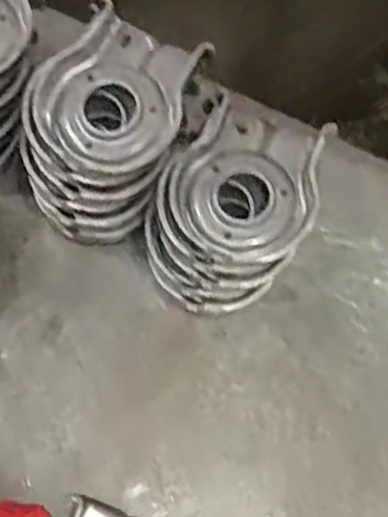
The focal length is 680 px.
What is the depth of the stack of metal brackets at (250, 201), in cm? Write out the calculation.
Edges: (264, 106), (194, 313)
True size ~ 17.1 cm
Apparent size = sqrt((264 - 194)**2 + (313 - 106)**2) = 219 px
Depth = focal length * true size / apparent size = 680 * 17.1 / 219 = 53.1 cm
